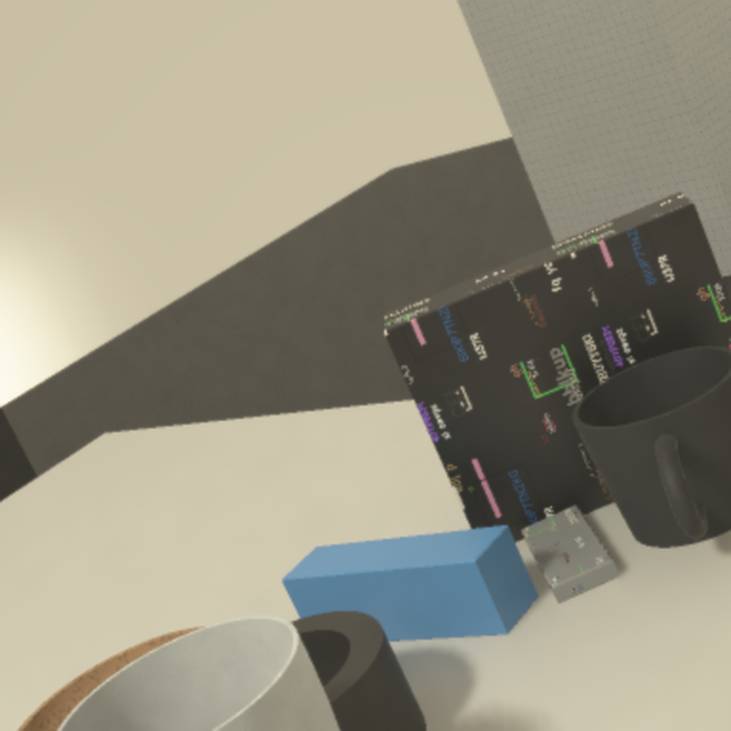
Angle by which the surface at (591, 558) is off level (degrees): 2 degrees
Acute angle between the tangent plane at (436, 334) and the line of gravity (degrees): 0 degrees
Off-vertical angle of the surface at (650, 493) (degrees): 5 degrees
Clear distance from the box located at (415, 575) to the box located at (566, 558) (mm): 7 millimetres
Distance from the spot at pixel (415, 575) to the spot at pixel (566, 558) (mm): 75 millimetres
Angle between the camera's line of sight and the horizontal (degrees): 14 degrees
